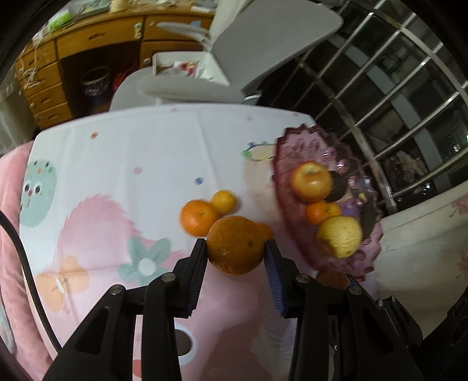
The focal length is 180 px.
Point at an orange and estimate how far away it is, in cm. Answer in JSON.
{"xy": [234, 240], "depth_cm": 10.7}
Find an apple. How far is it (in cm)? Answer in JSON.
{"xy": [311, 181], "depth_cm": 23.5}
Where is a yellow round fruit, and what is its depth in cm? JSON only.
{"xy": [338, 236], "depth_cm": 20.5}
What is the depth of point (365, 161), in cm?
41.4
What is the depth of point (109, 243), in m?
0.180
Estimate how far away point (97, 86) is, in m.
0.764
